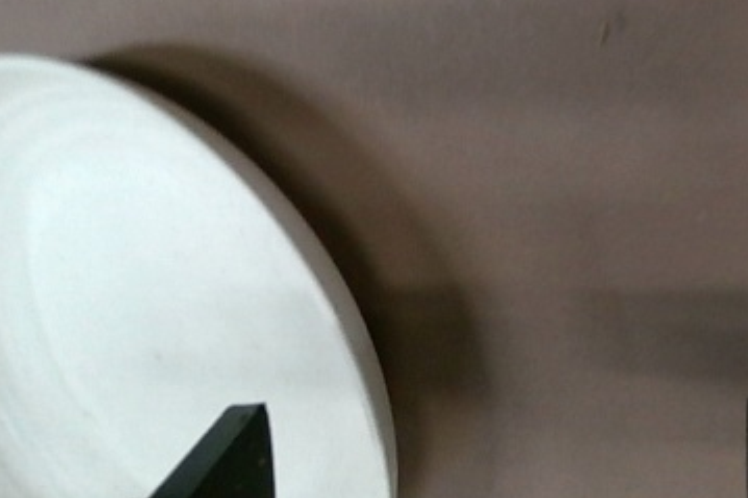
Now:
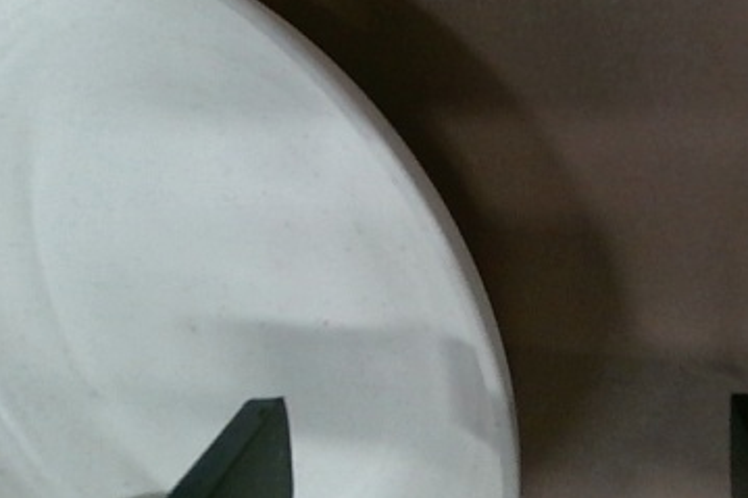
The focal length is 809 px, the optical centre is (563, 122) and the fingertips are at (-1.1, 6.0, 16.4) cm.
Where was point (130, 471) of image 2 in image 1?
[117, 475]
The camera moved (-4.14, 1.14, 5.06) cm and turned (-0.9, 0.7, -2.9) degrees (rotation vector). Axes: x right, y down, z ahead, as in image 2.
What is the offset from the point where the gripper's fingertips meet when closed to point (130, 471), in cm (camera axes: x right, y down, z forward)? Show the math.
Match in image 1: (117, 475)
Lens distortion: small
Corrected for the turn = (117, 475) rotated by (0.9, -0.7, 2.9) degrees = (90, 439)
Parallax in x = 90 - 130 = -40 px
Pixels from centre = 90 - 563 = -473 px
Depth = (focal length × move right - pixels from centre × move ahead) / parallax = (809 × (-4.14) - (-473) × 5.06) / (-40) = (-3349.26 - (-2393.38)) / (-40) = -955.88 / (-40) = 23.9 cm
Right of the camera ≈ -12.9 cm
Down from the camera ≈ 10.5 cm
Offset = (right, down, depth) - fingertips = (-12.9, 10.5, 23.9) - (-1.1, 6.0, 16.4) = (-11.8, 4.5, 7.5) cm
Would the fingertips close on that exact spot? no
